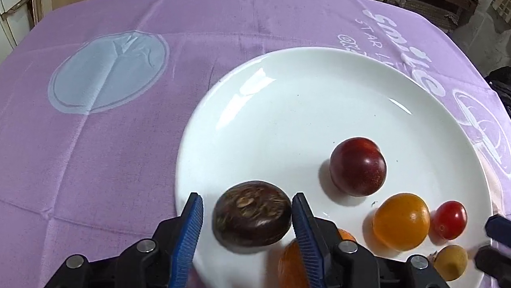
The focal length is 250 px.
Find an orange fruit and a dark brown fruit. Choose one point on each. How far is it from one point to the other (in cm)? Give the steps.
Orange fruit: at (401, 223), depth ≈ 12.2 cm
Dark brown fruit: at (251, 215), depth ≈ 11.5 cm
Gap in the image plane ≈ 9.2 cm
Depth gap = 12.2 - 11.5 = 0.7 cm
Total distance = sqrt(gap in the image plane^2 + depth gap^2) = sqrt(9.2^2 + 0.7^2) = 9.2 cm
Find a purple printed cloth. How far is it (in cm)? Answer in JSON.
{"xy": [54, 170], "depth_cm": 16.5}
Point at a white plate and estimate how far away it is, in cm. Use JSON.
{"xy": [274, 120], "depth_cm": 19.7}
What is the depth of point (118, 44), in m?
0.280
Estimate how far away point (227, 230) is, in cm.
11.9
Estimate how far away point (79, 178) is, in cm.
16.5
